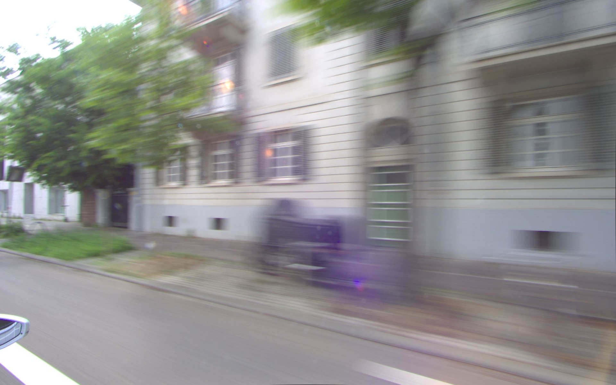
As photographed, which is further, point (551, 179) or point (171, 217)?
point (171, 217)

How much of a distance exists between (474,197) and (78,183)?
19747 millimetres

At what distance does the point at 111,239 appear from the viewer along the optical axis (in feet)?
33.3

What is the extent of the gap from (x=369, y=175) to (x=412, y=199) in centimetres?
545

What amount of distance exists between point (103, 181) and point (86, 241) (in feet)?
30.2

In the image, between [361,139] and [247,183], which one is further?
[247,183]

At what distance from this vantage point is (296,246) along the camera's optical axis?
16.4 feet

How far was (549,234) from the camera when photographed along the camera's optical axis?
7118mm

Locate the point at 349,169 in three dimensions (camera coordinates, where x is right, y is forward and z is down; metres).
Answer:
(1.23, 9.34, -0.83)

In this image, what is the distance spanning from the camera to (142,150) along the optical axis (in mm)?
6597

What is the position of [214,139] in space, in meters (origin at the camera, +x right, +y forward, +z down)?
(-3.75, 12.52, -2.24)

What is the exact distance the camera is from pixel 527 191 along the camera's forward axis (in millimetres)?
7244

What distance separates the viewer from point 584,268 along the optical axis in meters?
6.65

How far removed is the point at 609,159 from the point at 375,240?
5510 mm

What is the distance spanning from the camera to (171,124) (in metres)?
7.85

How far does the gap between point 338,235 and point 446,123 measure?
506 centimetres

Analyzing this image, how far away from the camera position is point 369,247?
9493mm

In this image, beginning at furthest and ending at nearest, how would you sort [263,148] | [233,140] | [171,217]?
[171,217] → [233,140] → [263,148]

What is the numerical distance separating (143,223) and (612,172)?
16.5m

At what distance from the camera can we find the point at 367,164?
31.2 feet

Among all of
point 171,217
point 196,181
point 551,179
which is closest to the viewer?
point 551,179

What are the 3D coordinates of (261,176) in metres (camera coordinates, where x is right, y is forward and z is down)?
(-1.65, 11.07, -0.74)
